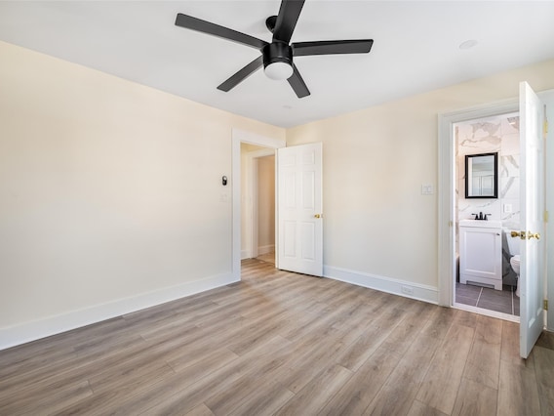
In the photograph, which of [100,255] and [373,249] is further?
[373,249]

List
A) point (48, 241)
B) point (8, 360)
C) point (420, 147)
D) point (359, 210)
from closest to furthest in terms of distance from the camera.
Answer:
point (8, 360), point (48, 241), point (420, 147), point (359, 210)

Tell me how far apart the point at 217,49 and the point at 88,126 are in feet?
4.97

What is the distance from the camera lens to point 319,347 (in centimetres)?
202

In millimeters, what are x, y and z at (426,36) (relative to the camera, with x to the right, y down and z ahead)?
(1191, -1354, 1887)

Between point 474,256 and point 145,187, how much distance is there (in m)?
4.47

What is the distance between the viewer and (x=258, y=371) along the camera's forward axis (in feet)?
5.76

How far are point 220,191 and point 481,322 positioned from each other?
3.37 metres

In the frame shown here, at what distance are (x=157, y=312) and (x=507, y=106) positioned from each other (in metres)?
4.21

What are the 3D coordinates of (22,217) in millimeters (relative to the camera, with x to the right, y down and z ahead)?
(-2184, 81, 2238)

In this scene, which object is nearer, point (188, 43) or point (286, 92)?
point (188, 43)

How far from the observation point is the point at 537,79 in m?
2.20

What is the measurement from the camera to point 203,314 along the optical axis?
2.68 metres

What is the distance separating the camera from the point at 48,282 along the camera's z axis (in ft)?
7.66

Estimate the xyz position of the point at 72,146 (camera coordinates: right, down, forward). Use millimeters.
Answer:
(-1945, -583, 2457)

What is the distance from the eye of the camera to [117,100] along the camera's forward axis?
2704 millimetres

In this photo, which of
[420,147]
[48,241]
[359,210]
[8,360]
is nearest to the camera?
[8,360]

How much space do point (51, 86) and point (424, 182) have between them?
3961 millimetres

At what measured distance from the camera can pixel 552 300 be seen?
83.1 inches

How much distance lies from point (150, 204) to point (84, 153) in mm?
778

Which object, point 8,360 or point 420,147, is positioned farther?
point 420,147

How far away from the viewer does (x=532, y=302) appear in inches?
73.6

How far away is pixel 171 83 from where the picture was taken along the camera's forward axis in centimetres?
280
